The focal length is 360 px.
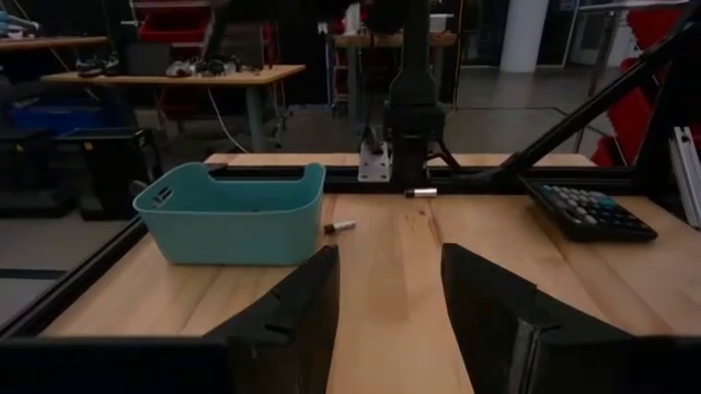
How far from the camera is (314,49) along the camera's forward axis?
338.3cm

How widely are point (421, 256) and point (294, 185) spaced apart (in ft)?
0.639

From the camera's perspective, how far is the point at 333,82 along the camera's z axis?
3.466 meters

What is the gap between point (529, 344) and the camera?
0.060m

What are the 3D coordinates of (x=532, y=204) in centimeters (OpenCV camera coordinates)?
(26.7, 0.6, 52.2)

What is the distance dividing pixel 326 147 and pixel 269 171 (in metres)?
2.358

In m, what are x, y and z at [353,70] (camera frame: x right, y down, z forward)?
(0.004, -0.980, 2.678)

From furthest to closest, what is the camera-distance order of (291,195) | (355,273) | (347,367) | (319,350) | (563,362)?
1. (291,195)
2. (355,273)
3. (347,367)
4. (319,350)
5. (563,362)

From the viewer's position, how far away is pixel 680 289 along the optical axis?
13.99 inches

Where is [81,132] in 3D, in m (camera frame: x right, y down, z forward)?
(-1.578, -0.391, 2.042)

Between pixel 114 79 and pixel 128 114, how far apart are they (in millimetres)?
559

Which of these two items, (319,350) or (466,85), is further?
(466,85)

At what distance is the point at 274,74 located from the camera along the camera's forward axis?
2.332m

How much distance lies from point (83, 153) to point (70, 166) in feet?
0.718

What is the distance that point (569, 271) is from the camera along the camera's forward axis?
383 millimetres

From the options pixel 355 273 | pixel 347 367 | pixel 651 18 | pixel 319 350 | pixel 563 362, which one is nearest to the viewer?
pixel 563 362

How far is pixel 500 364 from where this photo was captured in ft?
0.231

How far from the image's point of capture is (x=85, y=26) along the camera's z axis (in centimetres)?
324.7

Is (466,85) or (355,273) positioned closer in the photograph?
(355,273)

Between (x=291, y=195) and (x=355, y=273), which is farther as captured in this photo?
(x=291, y=195)

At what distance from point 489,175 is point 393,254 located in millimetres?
234

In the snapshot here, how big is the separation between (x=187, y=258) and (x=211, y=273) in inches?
1.28

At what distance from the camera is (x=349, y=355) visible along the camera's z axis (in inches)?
11.62
